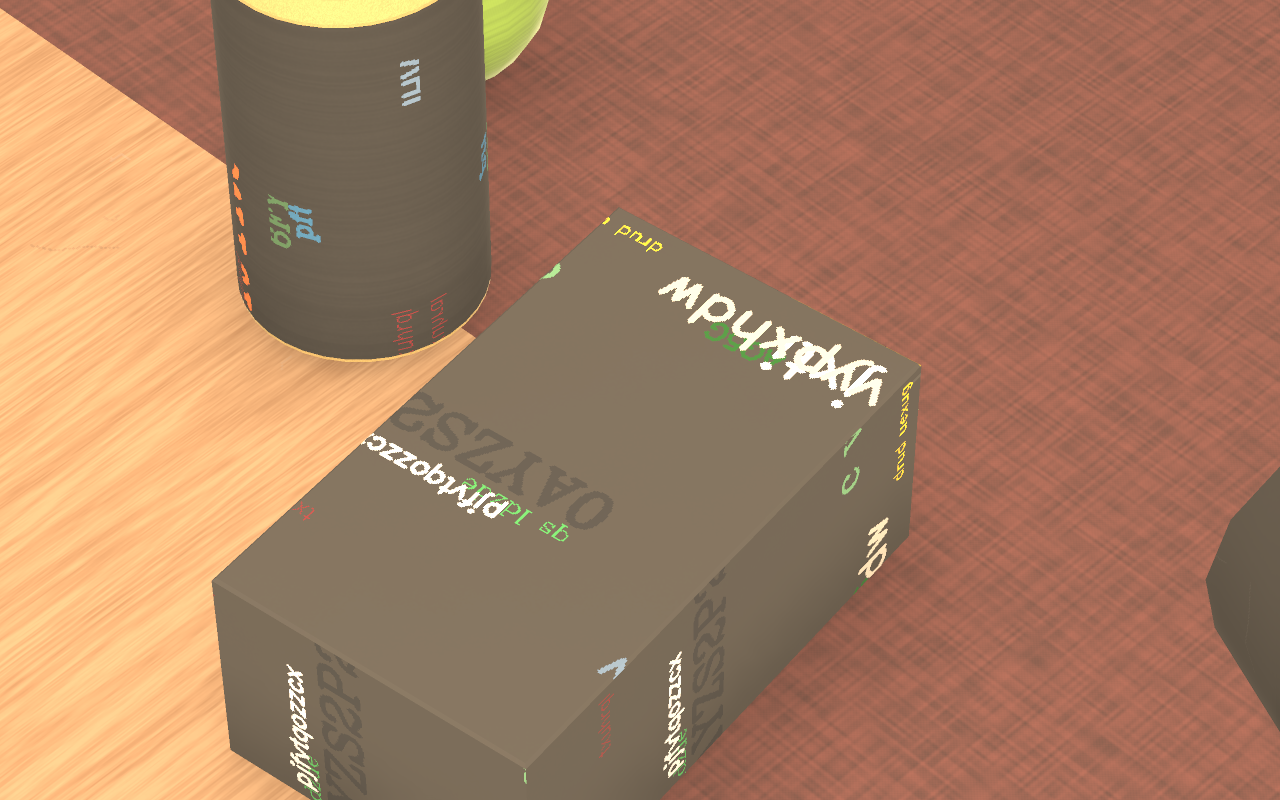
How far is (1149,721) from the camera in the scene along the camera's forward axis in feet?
3.200

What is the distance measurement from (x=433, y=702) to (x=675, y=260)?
0.148 m

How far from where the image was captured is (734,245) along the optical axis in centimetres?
108.6

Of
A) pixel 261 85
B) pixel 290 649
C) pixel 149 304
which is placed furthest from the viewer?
pixel 149 304

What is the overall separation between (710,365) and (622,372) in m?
0.021

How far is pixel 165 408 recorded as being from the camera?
104.2 centimetres

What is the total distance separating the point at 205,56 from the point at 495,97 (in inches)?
3.25

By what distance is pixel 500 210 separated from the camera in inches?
43.12

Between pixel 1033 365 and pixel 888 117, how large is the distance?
100mm

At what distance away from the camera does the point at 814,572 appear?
0.971 metres

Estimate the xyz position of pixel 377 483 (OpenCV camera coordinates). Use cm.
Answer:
(-6.0, 1.9, 94.0)

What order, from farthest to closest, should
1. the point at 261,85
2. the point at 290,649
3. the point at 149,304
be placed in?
the point at 149,304
the point at 261,85
the point at 290,649

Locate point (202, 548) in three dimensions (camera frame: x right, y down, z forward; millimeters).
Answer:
(-108, 36, 1009)

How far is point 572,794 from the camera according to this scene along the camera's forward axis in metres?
0.911

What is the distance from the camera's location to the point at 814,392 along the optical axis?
96.0cm

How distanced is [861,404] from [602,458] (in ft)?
0.206

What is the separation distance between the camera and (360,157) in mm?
996

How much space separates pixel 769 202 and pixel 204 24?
0.564 feet

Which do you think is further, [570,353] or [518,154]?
[518,154]

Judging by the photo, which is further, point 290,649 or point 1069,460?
point 1069,460

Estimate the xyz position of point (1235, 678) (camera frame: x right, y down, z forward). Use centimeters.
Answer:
(14.3, 6.7, 98.4)

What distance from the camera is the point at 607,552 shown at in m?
0.926
